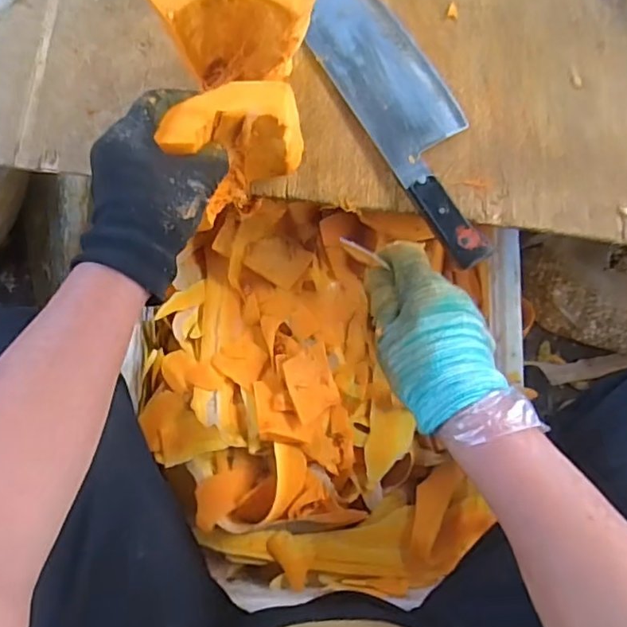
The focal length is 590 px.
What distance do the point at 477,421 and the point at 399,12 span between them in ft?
1.146

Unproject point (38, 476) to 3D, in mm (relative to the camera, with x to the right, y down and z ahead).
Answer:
(-127, 75, 275)

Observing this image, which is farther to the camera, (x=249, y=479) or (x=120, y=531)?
(x=249, y=479)

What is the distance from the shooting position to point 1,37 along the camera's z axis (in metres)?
0.463

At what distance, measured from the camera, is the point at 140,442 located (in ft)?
1.334

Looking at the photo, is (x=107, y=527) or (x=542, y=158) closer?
(x=107, y=527)

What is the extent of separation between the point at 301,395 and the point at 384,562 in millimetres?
160

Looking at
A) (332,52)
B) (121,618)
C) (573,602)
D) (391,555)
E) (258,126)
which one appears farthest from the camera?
(391,555)

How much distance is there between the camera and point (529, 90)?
486mm

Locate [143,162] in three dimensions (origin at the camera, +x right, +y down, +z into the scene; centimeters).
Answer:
(-10.0, -8.9, 34.0)

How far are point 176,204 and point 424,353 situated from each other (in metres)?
0.174

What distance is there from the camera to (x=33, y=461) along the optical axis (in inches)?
10.80

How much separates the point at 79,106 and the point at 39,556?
0.340 m

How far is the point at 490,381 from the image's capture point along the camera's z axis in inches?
13.89

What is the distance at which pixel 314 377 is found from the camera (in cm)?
53.9

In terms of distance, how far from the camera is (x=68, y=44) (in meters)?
0.463

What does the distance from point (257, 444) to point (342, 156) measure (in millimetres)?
258

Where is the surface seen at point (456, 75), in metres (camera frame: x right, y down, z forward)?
(0.120, -0.200, 0.484)

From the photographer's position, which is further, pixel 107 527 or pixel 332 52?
pixel 332 52

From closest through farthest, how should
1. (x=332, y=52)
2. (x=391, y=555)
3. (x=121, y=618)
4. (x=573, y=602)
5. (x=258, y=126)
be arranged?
(x=573, y=602), (x=121, y=618), (x=258, y=126), (x=332, y=52), (x=391, y=555)

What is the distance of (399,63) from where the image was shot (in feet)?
1.556

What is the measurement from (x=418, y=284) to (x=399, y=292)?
0.016 meters

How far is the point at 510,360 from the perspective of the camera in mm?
524
